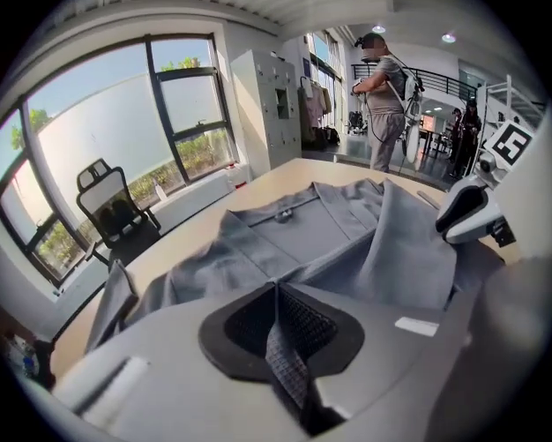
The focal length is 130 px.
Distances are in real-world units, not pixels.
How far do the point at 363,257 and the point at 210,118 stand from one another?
230.6cm

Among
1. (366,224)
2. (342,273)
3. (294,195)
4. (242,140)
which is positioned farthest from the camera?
(242,140)

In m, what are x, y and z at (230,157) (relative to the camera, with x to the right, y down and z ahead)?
(-0.769, -1.080, 2.060)

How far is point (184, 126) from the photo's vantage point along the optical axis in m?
1.311

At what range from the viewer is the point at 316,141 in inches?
100.38

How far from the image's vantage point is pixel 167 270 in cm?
16.4

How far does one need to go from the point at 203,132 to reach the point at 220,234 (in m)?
2.108

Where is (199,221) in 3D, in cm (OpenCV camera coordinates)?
(-15.7, 0.2, 25.2)

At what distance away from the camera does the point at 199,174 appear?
69.02 inches

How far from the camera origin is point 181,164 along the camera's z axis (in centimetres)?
145.1

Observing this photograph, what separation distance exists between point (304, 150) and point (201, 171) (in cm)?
198.8

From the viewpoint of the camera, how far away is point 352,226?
18.6 centimetres

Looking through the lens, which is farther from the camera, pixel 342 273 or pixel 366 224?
pixel 366 224

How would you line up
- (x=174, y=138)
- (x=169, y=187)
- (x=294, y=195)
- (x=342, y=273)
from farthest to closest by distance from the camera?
(x=169, y=187), (x=174, y=138), (x=294, y=195), (x=342, y=273)

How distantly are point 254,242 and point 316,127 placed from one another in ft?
10.458

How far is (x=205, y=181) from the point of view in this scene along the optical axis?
161.9 cm

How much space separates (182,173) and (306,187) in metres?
1.876

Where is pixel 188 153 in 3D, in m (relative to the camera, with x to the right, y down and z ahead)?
(-1.211, -0.927, 1.518)

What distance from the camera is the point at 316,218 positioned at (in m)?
0.218

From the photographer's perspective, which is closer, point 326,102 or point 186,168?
point 186,168

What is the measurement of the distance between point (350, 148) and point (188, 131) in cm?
314.9

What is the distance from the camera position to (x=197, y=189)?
1.522 metres
